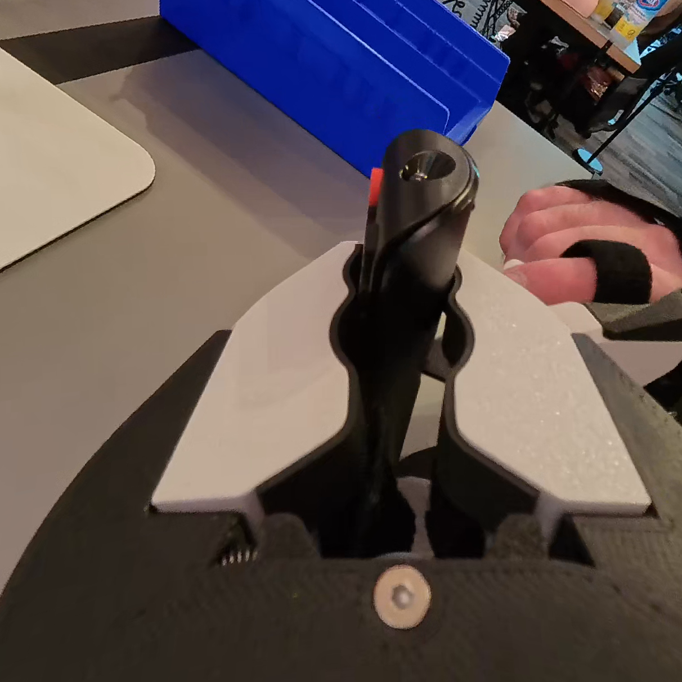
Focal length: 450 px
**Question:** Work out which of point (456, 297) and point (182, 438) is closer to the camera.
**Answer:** point (182, 438)

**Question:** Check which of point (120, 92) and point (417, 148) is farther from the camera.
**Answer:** point (120, 92)

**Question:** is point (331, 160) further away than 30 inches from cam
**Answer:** no

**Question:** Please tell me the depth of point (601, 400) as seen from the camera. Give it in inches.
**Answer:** 2.9

